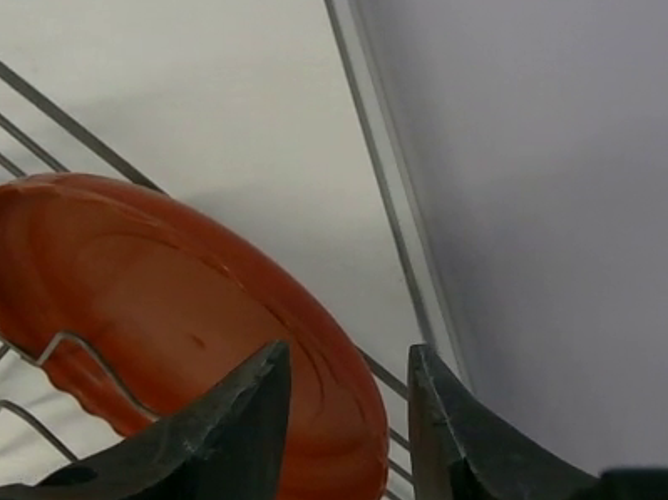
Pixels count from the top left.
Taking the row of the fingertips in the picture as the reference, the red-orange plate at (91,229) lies above it.
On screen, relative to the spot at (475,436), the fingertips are higher.
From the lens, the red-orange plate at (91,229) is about 0.225 m away.
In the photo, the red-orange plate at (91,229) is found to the left of the gripper.
